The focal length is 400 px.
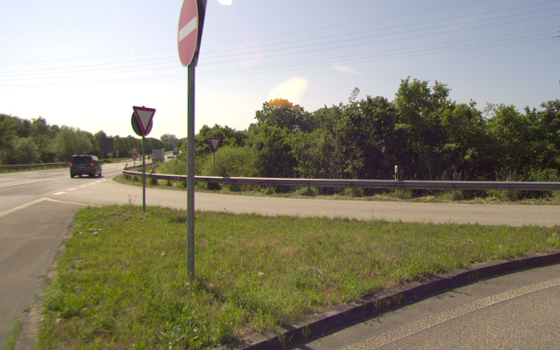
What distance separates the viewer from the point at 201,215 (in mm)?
10370

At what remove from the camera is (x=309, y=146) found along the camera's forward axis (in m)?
26.7

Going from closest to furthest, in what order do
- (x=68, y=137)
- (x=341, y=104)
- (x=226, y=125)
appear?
(x=341, y=104) < (x=226, y=125) < (x=68, y=137)

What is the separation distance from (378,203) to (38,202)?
11.8 m

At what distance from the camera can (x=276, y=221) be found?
9.03 meters

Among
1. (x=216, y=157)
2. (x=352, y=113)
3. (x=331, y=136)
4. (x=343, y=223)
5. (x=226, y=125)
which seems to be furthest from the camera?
(x=226, y=125)

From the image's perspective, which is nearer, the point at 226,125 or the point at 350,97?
the point at 350,97

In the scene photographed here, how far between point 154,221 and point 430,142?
61.6 feet

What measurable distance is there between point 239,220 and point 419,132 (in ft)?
49.2

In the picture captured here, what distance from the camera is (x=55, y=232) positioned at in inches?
338

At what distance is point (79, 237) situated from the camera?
7244 mm

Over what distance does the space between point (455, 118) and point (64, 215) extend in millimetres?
18943

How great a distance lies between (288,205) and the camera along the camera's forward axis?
45.1 ft

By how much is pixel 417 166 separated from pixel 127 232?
19582 mm

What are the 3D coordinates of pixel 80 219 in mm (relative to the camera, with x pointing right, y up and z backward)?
(-4320, -929, -9142)

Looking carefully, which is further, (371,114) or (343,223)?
(371,114)

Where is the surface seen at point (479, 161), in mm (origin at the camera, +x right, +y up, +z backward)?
(10994, 693, -21125)

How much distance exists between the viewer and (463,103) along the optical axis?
69.6ft

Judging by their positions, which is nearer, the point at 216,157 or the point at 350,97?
the point at 350,97

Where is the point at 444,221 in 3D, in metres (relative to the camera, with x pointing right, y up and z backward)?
(4.18, -1.14, -9.83)

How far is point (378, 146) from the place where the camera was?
22740 millimetres

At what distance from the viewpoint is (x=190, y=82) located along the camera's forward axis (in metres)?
4.27

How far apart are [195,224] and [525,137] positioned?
1986 cm
